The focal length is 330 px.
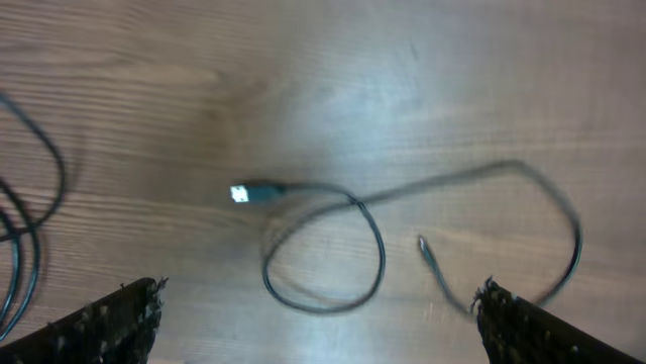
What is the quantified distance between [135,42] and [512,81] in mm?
342

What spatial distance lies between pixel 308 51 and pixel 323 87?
0.034 meters

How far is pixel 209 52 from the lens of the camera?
0.284m

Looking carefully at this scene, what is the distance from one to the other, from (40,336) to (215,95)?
0.256 meters

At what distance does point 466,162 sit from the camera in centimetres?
31.8

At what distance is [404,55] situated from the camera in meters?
0.297

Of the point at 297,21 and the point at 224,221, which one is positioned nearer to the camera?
the point at 297,21

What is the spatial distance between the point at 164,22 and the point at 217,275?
0.232 m

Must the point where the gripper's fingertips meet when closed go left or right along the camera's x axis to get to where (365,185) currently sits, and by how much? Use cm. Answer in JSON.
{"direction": "right", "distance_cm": 4.1}

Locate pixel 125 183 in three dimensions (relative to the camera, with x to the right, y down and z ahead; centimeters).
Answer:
(-18.0, 0.1, 29.6)

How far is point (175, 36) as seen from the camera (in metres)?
0.280

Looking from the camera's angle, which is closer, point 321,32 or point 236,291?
point 321,32

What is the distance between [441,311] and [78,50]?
420mm

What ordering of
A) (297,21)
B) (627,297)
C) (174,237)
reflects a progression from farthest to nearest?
(627,297)
(174,237)
(297,21)

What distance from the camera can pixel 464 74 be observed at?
0.304 metres

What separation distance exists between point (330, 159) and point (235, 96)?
4.02 inches

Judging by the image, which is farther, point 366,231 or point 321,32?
point 366,231

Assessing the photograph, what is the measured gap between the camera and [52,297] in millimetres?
309

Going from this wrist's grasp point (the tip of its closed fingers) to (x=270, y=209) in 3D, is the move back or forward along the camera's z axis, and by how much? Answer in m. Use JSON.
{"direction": "forward", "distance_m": 0.215}

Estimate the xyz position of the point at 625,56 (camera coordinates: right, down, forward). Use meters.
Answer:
(0.290, -0.122, 0.313)

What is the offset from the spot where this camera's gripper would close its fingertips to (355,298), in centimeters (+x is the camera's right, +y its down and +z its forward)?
(3.3, 8.4, 23.7)

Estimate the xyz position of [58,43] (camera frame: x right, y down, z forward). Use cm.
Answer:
(-22.5, -11.7, 27.4)

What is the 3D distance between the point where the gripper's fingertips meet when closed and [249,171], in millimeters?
223

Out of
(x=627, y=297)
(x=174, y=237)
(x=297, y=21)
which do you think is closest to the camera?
(x=297, y=21)

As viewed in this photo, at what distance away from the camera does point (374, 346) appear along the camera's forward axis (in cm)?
34.4

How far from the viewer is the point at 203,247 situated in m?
0.312

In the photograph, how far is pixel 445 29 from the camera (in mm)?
296
